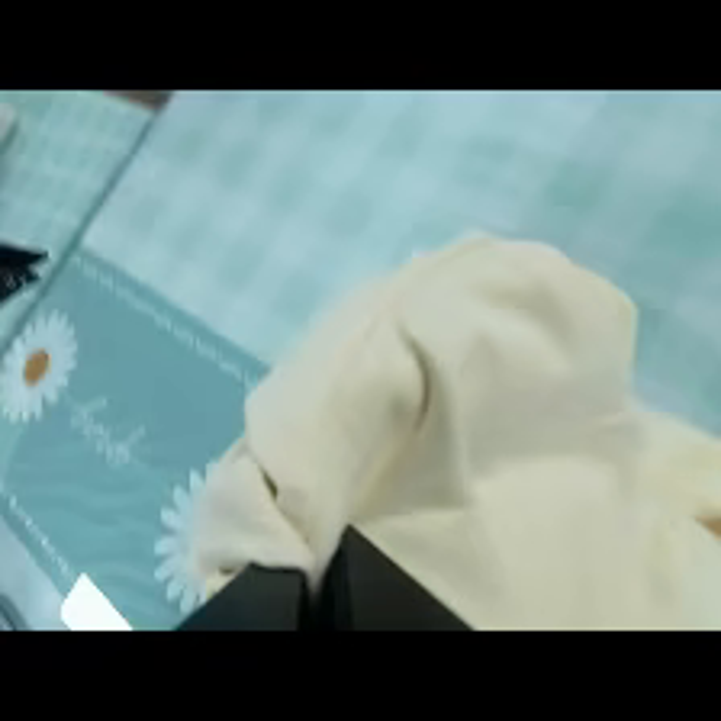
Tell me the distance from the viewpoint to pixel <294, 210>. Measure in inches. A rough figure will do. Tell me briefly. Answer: The range from the camera to pixel <294, 210> is 25 in.
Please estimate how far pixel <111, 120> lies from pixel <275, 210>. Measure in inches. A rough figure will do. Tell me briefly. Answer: distance from pixel <111, 120> to pixel <275, 210> is roughly 12 in
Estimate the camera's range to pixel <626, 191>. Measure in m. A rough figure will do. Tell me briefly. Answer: From the viewpoint of this photo, pixel <626, 191> is 0.46 m away.
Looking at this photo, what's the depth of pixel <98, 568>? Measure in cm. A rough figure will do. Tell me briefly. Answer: Along the camera's viewing axis, pixel <98, 568> is 62 cm out.
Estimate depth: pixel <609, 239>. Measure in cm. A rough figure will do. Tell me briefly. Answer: Pixel <609, 239> is at a depth of 45 cm.
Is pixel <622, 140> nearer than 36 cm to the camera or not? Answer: no
